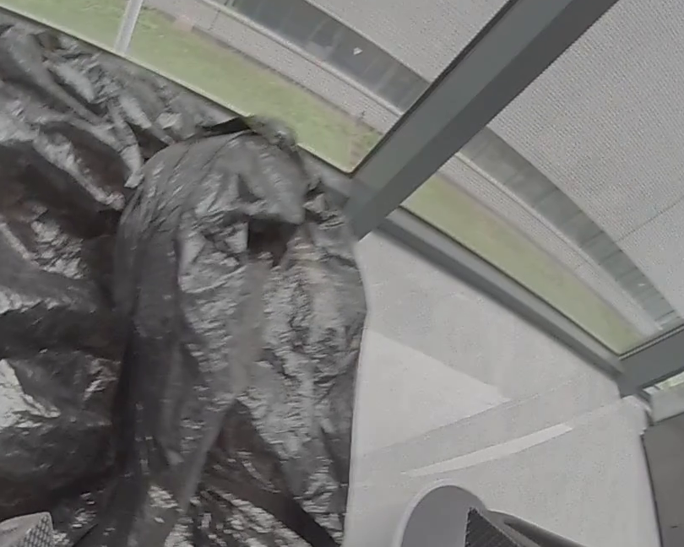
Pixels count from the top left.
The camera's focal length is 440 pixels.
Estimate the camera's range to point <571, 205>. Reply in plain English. The photo places point <571, 205> at a depth of 1.131 metres.
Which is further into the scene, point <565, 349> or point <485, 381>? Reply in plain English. In this photo, of point <565, 349> and point <485, 381>, the more distant one is point <565, 349>.
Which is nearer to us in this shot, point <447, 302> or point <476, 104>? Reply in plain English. From the camera's viewpoint, the closer of point <447, 302> and point <476, 104> is point <476, 104>.
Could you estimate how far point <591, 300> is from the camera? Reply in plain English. Looking through the camera, point <591, 300> is about 1.422 metres away.
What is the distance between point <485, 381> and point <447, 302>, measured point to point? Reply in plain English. Point <485, 381> and point <447, 302> sit about 0.220 metres from each other.
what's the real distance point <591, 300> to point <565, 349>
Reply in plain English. Measured in 3D, the distance from point <591, 300> to point <565, 349> is 0.186 metres.
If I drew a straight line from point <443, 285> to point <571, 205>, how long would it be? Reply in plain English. From point <443, 285> to point <571, 205> it is 0.405 metres.
